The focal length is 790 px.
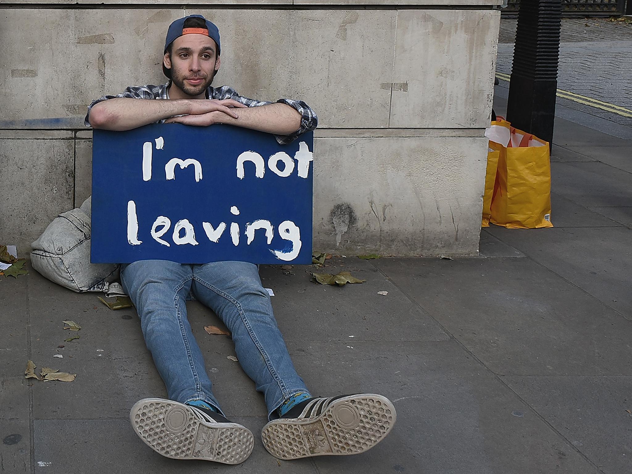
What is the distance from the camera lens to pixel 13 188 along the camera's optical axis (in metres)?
4.61

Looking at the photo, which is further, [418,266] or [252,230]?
[418,266]

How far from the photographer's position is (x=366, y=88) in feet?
15.8

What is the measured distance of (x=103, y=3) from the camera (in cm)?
441

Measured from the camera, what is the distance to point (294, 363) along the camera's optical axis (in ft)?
11.8

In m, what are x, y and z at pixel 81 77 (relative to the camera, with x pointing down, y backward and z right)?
(-0.91, -4.51, -1.34)

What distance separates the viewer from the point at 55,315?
13.0 feet

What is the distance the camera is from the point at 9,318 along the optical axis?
3.88m

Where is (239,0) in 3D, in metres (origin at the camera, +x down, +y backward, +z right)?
(-1.36, -4.54, -0.44)

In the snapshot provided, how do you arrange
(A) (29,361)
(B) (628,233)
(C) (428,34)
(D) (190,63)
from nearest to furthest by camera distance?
1. (A) (29,361)
2. (D) (190,63)
3. (C) (428,34)
4. (B) (628,233)

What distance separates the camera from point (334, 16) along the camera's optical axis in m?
4.67

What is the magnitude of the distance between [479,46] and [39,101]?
2.64m

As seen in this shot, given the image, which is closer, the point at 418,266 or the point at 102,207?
the point at 102,207

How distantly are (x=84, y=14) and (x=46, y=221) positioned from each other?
122 centimetres

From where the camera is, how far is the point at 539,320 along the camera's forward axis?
4.22m

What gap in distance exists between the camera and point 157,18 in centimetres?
448

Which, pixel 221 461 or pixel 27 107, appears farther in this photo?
pixel 27 107

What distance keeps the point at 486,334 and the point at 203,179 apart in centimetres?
167

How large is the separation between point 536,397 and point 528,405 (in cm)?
10

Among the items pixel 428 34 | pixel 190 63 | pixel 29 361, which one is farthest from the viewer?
pixel 428 34

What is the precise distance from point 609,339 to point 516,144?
2.45 metres

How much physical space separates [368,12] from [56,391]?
2.81 m

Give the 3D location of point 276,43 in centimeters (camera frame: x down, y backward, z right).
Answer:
(-114, -465, -24)
